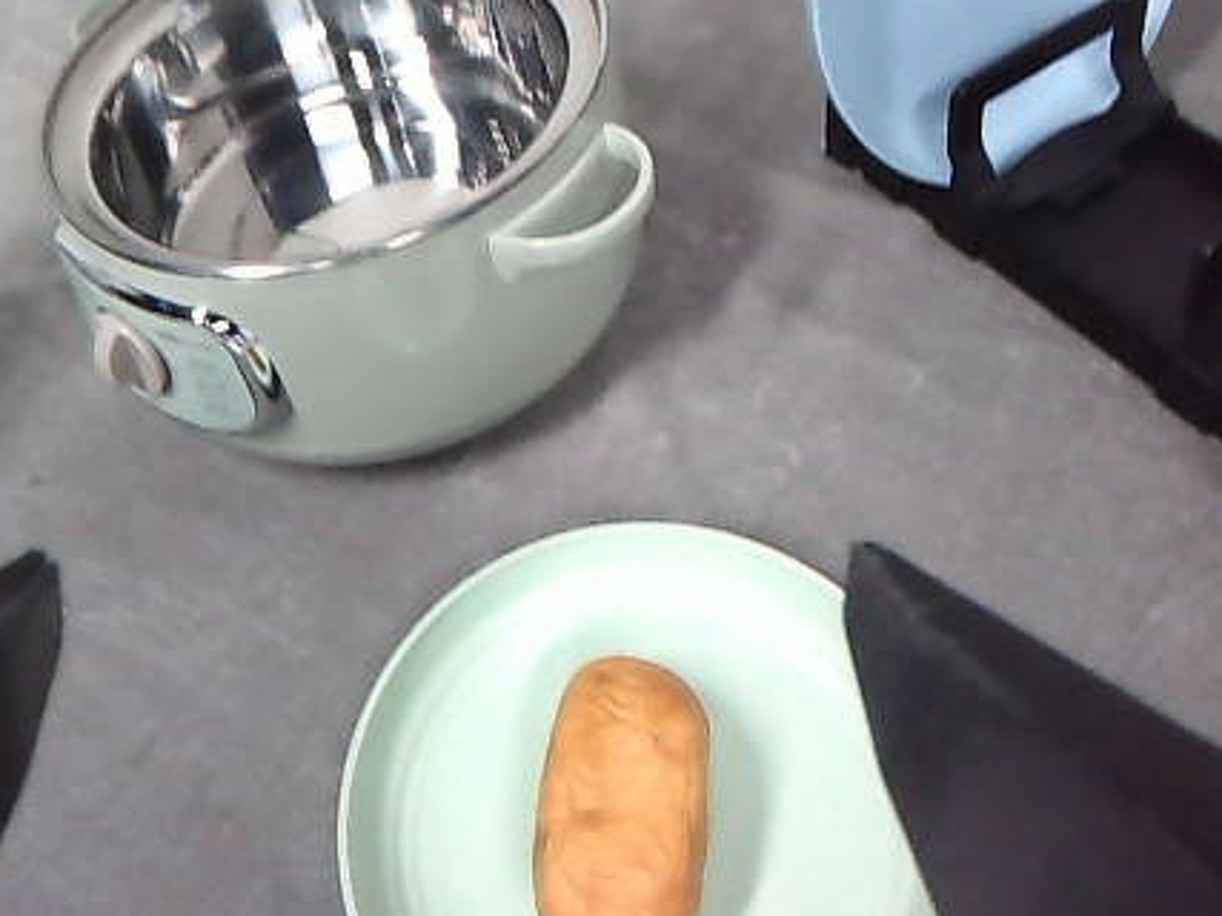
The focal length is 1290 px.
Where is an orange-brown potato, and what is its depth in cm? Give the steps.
Pixel: (619, 805)
Endpoints: (539, 805), (705, 805)
Size in pixels = 705 - 539 = 166 px
Actual size ≈ 5.0 cm
Distance = focal length · actual size / size in pixels = 1290 · 5.0 / 166 = 38.9 cm
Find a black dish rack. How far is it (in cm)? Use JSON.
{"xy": [1203, 267], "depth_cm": 46.5}
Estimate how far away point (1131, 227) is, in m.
0.555
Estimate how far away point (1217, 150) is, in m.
0.562
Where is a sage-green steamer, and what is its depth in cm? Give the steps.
Pixel: (373, 299)
Endpoints: (71, 271), (601, 108)
Size in pixels = √((601 - 71)² + (271 - 108)²) = 554 px
Actual size ≈ 21.6 cm
Distance = focal length · actual size / size in pixels = 1290 · 21.6 / 554 = 50.3 cm
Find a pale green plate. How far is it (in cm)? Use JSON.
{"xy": [445, 785], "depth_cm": 44.7}
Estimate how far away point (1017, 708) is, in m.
0.094
